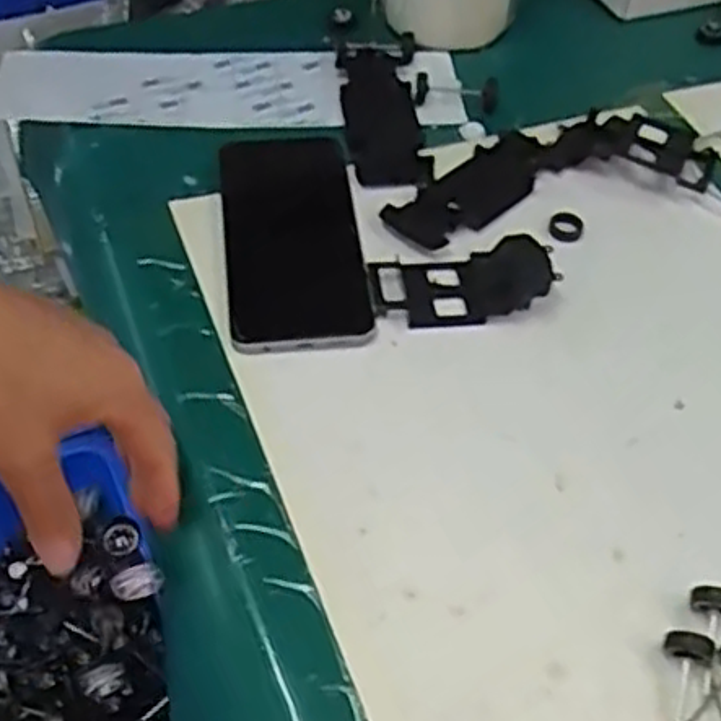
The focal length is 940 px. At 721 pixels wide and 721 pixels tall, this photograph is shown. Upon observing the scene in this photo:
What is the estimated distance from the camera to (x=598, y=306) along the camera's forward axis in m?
0.504

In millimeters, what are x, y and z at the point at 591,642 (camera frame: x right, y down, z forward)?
(96, 116, 386)

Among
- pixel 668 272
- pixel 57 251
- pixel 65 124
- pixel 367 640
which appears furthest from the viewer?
pixel 57 251

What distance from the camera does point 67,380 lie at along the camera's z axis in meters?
0.342

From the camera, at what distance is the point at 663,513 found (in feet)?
1.399

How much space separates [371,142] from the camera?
586mm

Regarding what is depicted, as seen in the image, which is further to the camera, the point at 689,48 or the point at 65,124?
the point at 689,48

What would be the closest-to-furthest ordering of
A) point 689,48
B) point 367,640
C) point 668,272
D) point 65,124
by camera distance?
point 367,640, point 668,272, point 65,124, point 689,48

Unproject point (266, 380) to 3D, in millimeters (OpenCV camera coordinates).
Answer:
(-46, 10, 463)

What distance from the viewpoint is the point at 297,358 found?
475 mm

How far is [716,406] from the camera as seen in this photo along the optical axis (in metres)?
0.470

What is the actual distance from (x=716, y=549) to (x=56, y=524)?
11.12 inches

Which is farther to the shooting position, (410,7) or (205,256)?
(410,7)

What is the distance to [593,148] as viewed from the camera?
576mm

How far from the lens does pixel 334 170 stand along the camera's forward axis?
0.577 meters

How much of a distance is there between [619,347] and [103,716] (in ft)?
1.887

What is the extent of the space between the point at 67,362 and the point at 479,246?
0.261 meters

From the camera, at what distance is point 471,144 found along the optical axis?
58.8 cm

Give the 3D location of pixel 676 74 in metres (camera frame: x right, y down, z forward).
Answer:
(0.222, -0.201, 0.669)

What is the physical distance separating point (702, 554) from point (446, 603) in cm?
11.7

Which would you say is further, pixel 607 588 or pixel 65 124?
pixel 65 124

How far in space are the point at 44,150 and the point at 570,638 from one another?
0.428m

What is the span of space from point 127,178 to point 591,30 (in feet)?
1.147
